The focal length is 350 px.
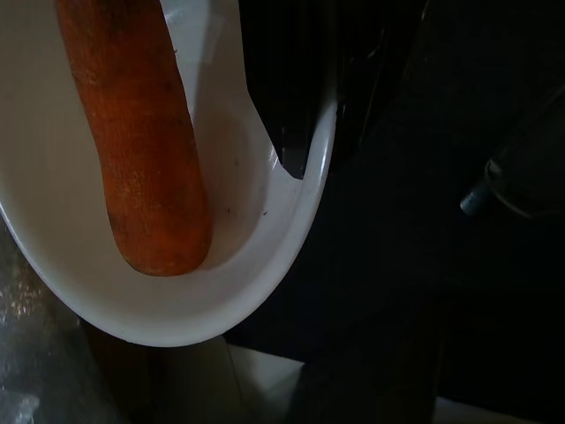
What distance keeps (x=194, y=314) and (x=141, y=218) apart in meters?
0.034

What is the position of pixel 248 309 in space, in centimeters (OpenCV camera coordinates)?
(-1.0, 2.5, 9.8)

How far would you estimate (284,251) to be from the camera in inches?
3.55

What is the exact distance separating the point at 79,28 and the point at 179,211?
0.052 meters

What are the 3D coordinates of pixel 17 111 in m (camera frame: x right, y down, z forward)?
(-0.097, -0.039, 0.127)

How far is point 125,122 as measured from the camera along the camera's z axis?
9.4 centimetres

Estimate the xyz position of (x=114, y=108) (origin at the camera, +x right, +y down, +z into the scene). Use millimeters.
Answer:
(-45, -29, 92)

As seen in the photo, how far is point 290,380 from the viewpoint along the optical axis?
32.59 inches

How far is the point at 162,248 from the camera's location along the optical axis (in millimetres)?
105

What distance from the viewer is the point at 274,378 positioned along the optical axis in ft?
2.777

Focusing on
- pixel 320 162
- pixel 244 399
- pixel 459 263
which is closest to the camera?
pixel 320 162

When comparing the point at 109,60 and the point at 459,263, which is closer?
the point at 109,60

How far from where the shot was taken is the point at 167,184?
4.05 inches

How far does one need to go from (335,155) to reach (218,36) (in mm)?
87

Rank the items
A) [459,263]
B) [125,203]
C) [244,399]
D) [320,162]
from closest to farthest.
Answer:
[320,162], [125,203], [459,263], [244,399]

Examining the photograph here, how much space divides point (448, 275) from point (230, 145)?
1.912 feet

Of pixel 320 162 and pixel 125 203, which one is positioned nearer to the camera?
pixel 320 162

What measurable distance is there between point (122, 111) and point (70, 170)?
65 mm

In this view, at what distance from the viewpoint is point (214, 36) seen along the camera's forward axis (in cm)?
13.4

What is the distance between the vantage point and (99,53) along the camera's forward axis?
87 mm

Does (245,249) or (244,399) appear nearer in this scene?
(245,249)

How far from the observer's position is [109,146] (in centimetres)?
9.7

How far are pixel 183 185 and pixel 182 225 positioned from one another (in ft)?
0.040
